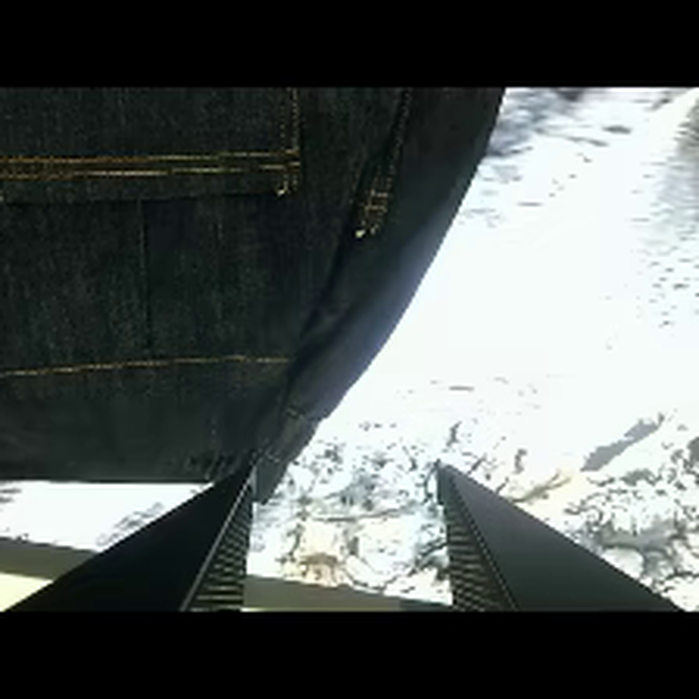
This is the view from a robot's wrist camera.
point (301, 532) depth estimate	34 centimeters.
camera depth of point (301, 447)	33 centimeters.
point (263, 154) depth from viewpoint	30 centimeters.
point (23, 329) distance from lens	33 centimeters.
